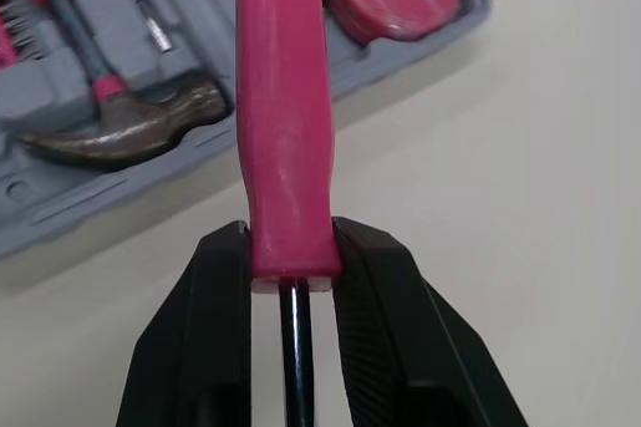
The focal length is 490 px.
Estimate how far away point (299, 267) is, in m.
0.085
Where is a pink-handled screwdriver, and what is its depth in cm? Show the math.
Position in the image: (283, 137)
Endpoints: (250, 210), (329, 206)
Size in the image = sqrt((329 - 250)^2 + (210 - 206)^2) = 79 px
Physical size: about 1.5 cm
Depth = focal length * physical size / size in the image = 490 * 1.5 / 79 = 9.3 cm
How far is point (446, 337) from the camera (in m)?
0.064
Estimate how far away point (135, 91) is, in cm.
18.1
